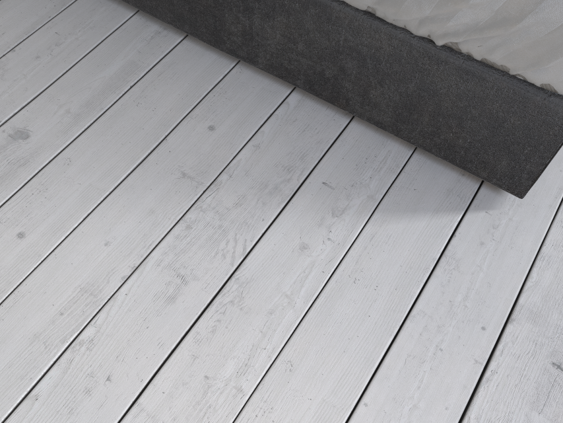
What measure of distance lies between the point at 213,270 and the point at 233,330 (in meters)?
0.14

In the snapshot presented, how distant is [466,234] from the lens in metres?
1.31

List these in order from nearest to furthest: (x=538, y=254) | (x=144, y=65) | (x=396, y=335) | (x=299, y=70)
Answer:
(x=396, y=335), (x=538, y=254), (x=299, y=70), (x=144, y=65)

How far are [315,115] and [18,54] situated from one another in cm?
80

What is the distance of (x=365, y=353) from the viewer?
3.79ft

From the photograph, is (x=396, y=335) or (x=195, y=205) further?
(x=195, y=205)

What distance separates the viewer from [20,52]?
60.4 inches

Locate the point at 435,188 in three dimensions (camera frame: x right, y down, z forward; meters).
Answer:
(0.36, -0.05, 1.37)

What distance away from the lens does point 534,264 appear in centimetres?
128

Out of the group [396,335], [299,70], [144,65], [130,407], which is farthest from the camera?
[144,65]

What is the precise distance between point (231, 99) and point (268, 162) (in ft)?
0.72

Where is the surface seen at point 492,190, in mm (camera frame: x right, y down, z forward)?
(490, -50, 1383)

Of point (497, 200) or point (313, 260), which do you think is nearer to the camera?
point (313, 260)

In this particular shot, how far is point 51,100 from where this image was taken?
4.77 feet

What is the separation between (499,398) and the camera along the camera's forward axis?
1.12 meters

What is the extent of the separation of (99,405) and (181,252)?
0.35 metres

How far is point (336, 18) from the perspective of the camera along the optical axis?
1.24m

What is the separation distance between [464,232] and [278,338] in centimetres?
49

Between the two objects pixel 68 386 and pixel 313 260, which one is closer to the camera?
pixel 68 386

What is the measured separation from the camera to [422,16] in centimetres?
112

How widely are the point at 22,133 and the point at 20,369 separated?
0.59 m

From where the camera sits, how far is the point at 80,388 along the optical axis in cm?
108

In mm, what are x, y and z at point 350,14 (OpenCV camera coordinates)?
(142, -406, 1216)
